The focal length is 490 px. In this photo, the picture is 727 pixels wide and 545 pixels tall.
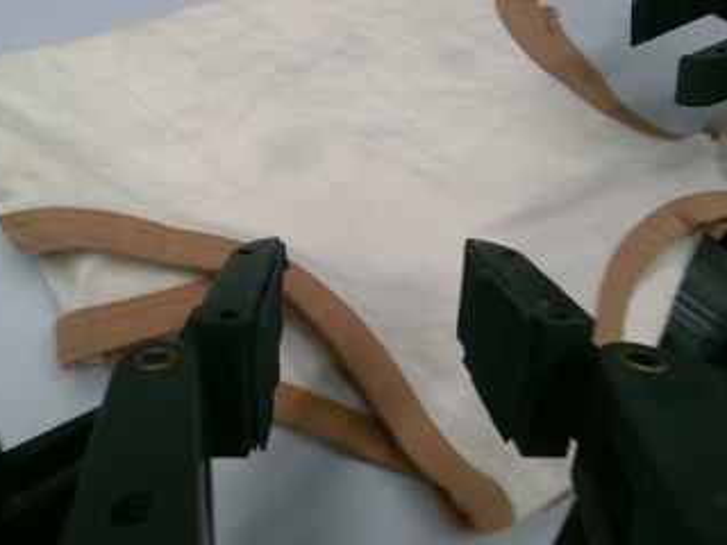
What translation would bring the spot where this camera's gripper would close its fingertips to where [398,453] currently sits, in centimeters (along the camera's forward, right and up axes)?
(1.2, 0.5, -3.8)

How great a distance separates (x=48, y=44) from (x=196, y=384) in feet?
0.570

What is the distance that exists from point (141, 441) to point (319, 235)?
0.353ft

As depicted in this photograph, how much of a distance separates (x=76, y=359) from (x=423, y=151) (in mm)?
140

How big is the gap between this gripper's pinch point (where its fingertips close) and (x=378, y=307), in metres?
0.036

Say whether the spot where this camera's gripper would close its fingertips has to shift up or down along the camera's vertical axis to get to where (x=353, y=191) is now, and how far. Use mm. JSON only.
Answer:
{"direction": "up", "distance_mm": 35}

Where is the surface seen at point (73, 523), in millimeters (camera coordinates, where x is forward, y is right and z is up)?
(45, -28, -24)

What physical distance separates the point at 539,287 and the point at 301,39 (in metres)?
0.175

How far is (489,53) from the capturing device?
0.244 meters

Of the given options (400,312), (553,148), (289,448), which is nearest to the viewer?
(289,448)

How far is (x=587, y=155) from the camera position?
21.8cm

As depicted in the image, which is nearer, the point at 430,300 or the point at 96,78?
the point at 430,300

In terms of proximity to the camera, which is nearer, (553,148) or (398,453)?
(398,453)

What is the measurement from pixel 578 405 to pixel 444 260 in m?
0.092

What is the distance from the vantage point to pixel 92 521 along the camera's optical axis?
0.149 ft

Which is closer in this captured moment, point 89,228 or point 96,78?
point 89,228

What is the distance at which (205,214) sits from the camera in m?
0.152

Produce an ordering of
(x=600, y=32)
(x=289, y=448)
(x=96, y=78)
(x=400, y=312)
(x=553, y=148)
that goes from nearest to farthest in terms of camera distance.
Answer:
(x=289, y=448) → (x=400, y=312) → (x=96, y=78) → (x=553, y=148) → (x=600, y=32)

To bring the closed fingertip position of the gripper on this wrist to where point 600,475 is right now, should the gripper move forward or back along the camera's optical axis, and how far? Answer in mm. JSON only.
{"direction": "back", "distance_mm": 45}

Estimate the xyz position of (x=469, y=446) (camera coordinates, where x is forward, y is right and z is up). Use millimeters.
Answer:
(132, 28, -46)

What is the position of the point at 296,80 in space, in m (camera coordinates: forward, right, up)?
(0.197, -0.027, 0.077)

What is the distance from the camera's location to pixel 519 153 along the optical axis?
0.208 metres

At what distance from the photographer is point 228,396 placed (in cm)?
7.6

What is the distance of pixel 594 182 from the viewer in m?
0.208

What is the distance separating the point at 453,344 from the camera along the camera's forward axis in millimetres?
150

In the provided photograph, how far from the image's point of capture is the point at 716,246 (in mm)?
1145

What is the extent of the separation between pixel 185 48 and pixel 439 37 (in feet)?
0.396
